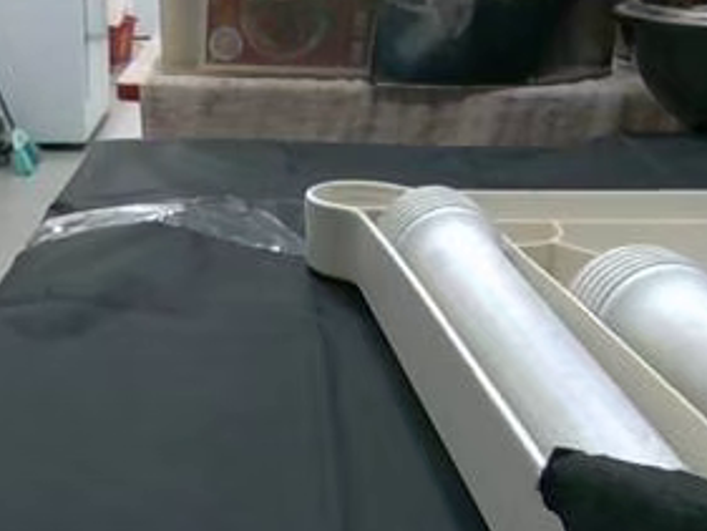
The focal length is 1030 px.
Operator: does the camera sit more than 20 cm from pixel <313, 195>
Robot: yes
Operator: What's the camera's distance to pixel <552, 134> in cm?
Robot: 110.8 cm
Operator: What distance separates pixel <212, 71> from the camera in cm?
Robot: 109.2 cm
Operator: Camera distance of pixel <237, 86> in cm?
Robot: 106.1 cm
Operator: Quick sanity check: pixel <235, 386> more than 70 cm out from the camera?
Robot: no
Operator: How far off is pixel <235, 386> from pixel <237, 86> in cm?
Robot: 73.7 cm
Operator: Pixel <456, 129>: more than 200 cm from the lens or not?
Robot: no
